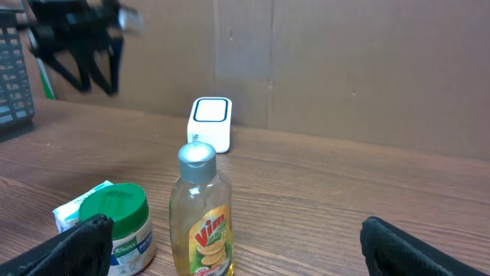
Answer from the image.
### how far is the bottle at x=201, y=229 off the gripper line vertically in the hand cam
9.4cm down

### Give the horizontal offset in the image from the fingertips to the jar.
13.4cm to the left

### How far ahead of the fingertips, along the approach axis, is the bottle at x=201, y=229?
9.3cm

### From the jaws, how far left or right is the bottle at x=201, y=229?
3.7cm to the left

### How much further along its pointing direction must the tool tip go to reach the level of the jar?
13.8cm

